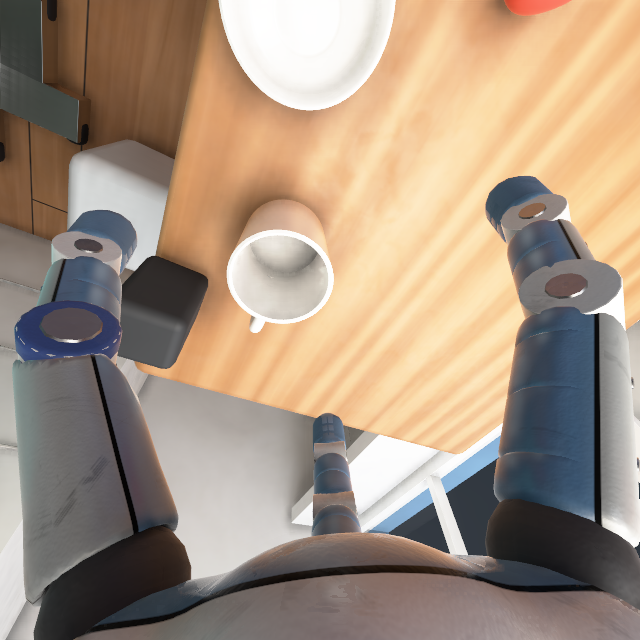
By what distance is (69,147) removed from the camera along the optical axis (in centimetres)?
90.6

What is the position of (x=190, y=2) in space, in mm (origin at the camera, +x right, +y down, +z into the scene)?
(-312, -766, 743)

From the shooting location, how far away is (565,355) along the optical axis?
56 millimetres

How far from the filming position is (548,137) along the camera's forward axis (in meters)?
0.275

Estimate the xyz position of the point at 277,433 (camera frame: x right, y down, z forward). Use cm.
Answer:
(-19.4, 51.8, 140.6)

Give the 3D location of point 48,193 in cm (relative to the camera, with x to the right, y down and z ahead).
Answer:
(-86.1, -40.1, 97.6)

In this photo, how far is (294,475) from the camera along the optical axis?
1290 millimetres

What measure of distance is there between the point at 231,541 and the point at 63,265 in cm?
121.7

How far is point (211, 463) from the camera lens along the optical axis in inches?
46.20

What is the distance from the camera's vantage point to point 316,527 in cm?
11.5

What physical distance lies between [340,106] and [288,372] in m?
0.313

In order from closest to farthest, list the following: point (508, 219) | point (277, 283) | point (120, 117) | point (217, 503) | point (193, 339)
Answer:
point (508, 219) → point (277, 283) → point (193, 339) → point (120, 117) → point (217, 503)

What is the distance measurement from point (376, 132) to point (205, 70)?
0.143 m

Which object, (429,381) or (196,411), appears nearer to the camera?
(429,381)

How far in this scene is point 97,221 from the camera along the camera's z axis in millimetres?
97

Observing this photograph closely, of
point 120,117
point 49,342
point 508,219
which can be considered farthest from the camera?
point 120,117

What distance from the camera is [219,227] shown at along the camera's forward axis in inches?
12.09

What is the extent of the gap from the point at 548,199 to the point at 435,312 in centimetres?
30.7

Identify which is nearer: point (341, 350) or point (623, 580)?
point (623, 580)

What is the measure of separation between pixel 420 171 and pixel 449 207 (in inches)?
1.93

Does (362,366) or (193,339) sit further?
(362,366)

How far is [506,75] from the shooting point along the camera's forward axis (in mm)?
247

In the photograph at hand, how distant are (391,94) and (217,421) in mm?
1327
